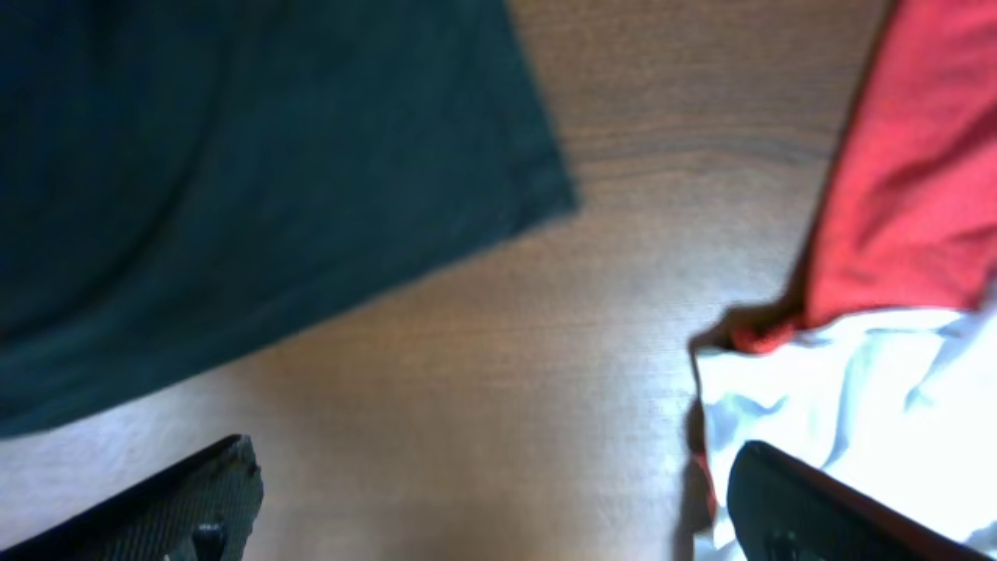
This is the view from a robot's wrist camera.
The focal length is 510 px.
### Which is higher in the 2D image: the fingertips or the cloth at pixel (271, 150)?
the cloth at pixel (271, 150)

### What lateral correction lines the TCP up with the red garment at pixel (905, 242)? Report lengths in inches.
7.4in right

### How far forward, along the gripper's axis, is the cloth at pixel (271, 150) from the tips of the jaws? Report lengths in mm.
170mm

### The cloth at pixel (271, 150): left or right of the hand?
left

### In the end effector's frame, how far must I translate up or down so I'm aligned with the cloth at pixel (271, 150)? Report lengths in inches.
1.1in up

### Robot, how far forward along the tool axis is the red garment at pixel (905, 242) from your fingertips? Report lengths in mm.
146mm

